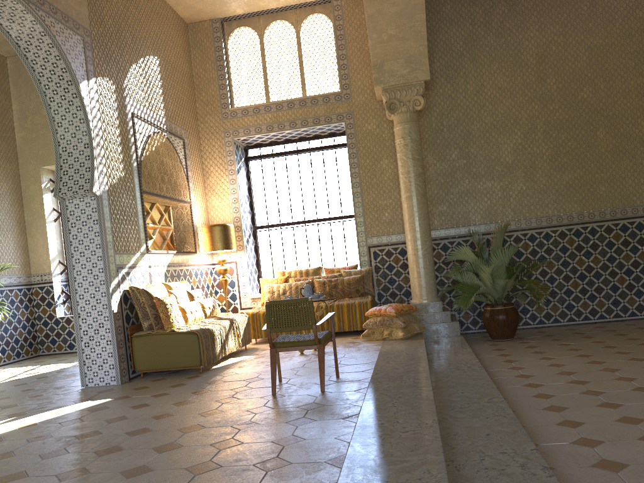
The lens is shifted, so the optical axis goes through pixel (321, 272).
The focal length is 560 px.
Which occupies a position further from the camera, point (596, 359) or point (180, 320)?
point (180, 320)

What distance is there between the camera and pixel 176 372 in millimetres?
9748

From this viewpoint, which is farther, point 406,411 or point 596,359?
point 596,359

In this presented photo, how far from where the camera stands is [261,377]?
8483 millimetres

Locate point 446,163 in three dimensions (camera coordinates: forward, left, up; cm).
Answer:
(1304, -292, 256)

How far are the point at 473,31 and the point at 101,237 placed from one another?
31.1ft

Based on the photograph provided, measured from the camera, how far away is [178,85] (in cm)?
1295

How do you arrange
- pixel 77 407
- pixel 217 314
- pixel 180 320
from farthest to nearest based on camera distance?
pixel 217 314 > pixel 180 320 > pixel 77 407

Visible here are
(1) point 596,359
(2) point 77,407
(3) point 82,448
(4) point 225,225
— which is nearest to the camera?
(3) point 82,448

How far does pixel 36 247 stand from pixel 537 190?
12718 mm

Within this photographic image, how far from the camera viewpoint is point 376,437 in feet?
16.4

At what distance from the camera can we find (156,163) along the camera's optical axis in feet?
37.1

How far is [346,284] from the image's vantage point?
41.7ft

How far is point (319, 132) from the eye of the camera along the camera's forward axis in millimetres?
14137

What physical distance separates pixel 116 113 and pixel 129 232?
213cm

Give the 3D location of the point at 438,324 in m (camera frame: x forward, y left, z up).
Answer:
(11.92, -2.50, -1.10)

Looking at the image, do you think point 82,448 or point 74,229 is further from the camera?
point 74,229

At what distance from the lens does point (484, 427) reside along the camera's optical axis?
5.54m

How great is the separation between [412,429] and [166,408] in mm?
3400

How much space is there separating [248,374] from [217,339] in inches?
55.6

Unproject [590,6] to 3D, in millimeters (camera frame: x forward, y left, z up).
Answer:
(12471, -6007, 5957)

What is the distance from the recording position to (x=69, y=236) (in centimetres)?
915

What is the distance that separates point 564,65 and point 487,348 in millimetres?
6749
